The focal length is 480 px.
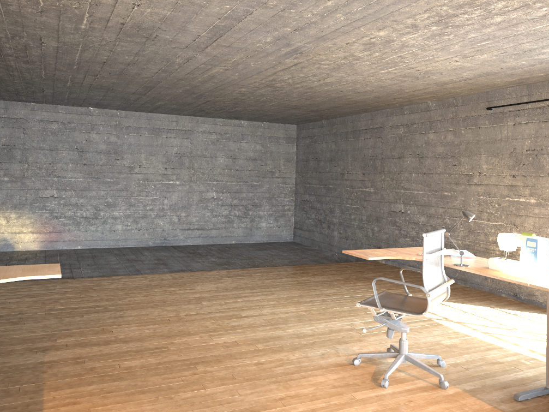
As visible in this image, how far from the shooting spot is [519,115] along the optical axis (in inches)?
221

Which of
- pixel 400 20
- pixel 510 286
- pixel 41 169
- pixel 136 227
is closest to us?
pixel 400 20

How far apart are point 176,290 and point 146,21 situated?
3186 mm

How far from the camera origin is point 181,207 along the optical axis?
31.8 feet

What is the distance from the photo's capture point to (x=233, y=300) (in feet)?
17.5

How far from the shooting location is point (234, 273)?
22.3 ft

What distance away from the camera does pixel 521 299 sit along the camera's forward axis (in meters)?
5.68

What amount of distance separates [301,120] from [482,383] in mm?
7043

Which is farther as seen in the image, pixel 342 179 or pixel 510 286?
pixel 342 179

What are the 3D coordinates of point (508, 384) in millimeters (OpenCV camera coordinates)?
(1577, 1198, 3371)

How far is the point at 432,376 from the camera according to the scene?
3469mm

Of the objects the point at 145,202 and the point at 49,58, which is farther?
the point at 145,202

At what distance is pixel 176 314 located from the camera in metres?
4.77

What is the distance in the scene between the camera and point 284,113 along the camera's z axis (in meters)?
8.70

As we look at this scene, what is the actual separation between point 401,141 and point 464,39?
3.74 m

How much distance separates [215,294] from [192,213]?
442cm

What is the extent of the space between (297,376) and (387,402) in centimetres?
63

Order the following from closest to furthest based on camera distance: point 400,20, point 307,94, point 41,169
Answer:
point 400,20 < point 307,94 < point 41,169

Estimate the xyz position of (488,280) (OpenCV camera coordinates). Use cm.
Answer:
(266, 92, 609)

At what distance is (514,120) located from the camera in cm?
566

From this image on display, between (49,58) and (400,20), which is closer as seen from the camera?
(400,20)

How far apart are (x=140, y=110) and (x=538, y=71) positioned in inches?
263

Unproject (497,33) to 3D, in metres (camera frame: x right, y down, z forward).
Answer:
(1.72, -1.33, 3.60)
